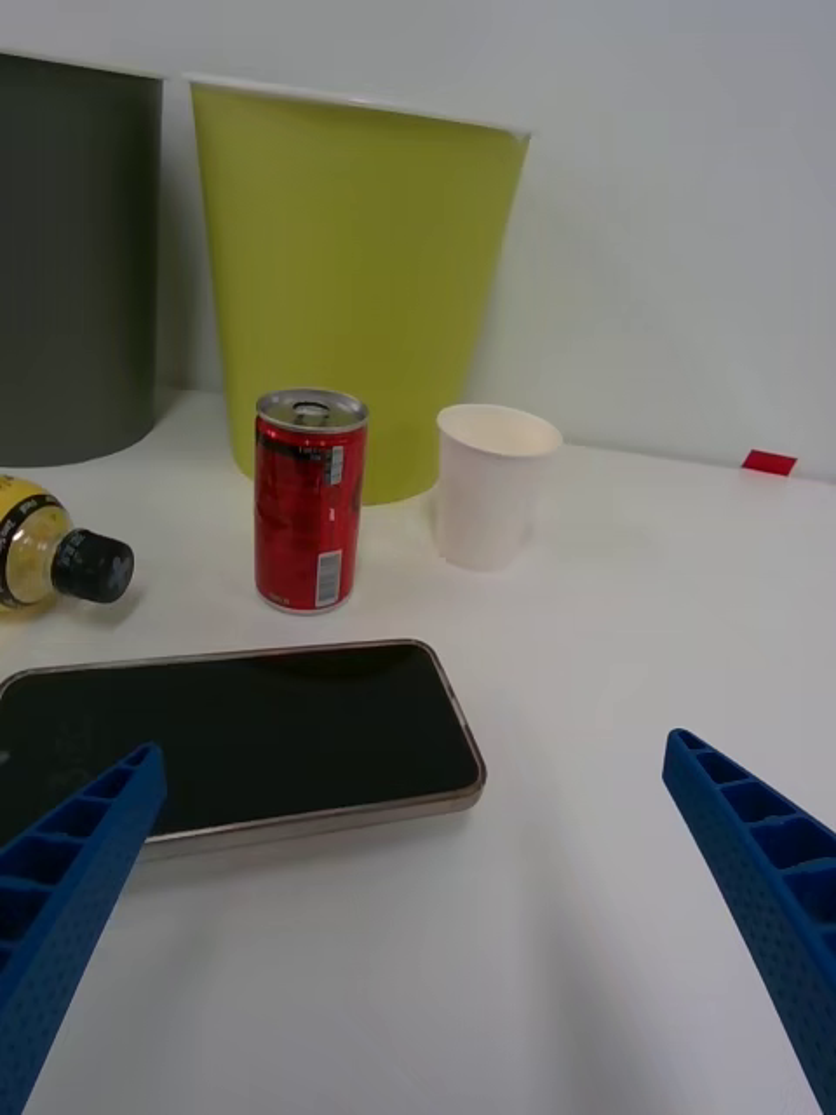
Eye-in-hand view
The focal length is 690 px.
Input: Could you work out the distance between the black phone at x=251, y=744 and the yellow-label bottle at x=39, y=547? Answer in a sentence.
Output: The straight-line distance between the black phone at x=251, y=744 and the yellow-label bottle at x=39, y=547 is 14.9 cm.
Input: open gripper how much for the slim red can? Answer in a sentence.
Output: Width-wise, the slim red can comes in at 5.0 cm.
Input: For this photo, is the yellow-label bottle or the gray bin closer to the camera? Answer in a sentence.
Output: Looking at the yellow-label bottle and the gray bin, the camera sits closer to the yellow-label bottle.
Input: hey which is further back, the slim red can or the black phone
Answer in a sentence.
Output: In this photo, of the slim red can and the black phone, the more distant one is the slim red can.
